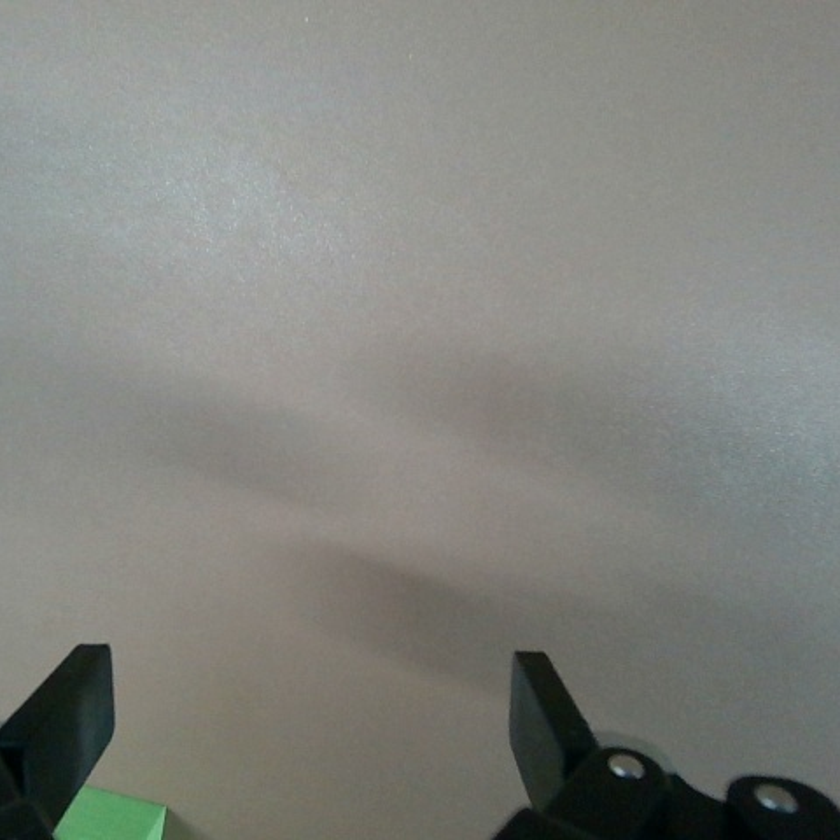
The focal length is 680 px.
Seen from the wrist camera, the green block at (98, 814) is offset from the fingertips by 9.9 cm left.
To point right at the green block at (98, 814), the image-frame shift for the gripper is down.
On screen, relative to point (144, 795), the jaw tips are higher.
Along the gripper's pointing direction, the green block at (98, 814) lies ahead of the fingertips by 11.2 cm.
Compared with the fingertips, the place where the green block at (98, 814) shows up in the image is lower.
